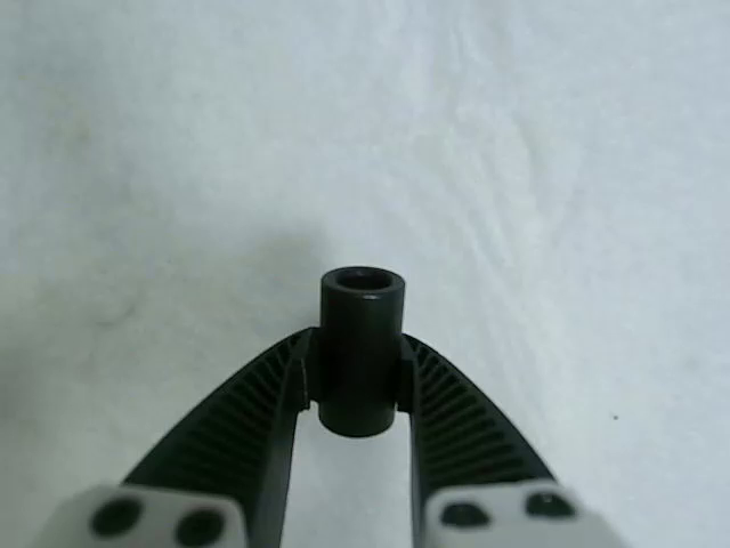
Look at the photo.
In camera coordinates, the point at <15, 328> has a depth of 16 centimeters.
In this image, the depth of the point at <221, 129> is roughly 14 centimeters.
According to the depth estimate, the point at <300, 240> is 15 centimeters from the camera.
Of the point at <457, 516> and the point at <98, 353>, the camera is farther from the point at <98, 353>.
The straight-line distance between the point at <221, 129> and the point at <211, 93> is 1 centimeter.
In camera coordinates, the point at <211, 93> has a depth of 14 centimeters.
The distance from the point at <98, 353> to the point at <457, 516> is 13 centimeters.
